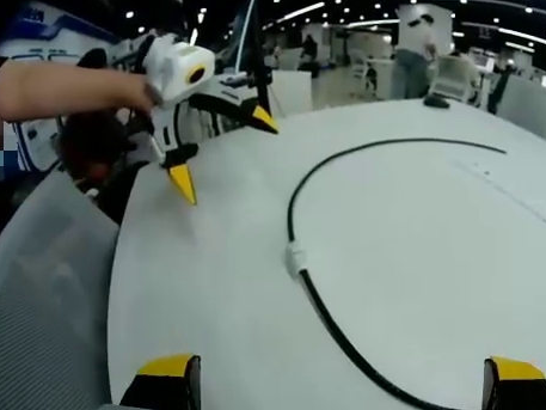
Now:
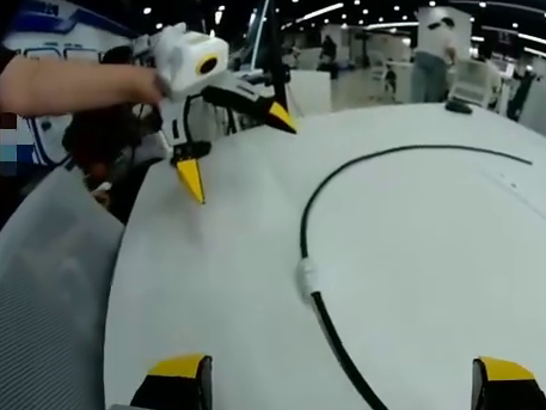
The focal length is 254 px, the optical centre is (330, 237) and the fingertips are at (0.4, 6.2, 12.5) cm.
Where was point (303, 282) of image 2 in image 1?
[291, 262]
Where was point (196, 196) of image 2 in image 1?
[188, 198]
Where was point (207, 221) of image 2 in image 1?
[198, 220]
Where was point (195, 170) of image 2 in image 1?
[186, 174]
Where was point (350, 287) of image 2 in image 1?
[338, 271]
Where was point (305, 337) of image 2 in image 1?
[296, 315]
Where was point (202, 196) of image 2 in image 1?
[194, 198]
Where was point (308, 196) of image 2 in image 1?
[293, 189]
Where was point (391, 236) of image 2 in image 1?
[371, 220]
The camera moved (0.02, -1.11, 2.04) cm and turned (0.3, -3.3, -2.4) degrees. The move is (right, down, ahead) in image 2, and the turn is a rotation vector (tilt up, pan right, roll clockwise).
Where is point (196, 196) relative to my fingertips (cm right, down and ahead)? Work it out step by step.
Same point in image 1: (188, 198)
Lens distortion: too large to triangulate
Depth by eye ≈ 22.4 cm
Right of the camera ≈ -13.3 cm
Down from the camera ≈ -4.1 cm
From the fingertips = (right, down, depth) - fingertips = (-13.3, -4.1, 22.4) - (0.4, 6.2, 12.5) = (-13.7, -10.3, 9.9) cm
Would closing now pinch that exact spot? no
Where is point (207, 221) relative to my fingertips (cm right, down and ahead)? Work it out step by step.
Same point in image 1: (198, 220)
Lens distortion: too large to triangulate
Depth by eye ≈ 30.1 cm
Right of the camera ≈ -16.0 cm
Down from the camera ≈ -2.1 cm
From the fingertips = (right, down, depth) - fingertips = (-16.0, -2.1, 30.1) - (0.4, 6.2, 12.5) = (-16.4, -8.3, 17.6) cm
Would closing now pinch that exact spot? no
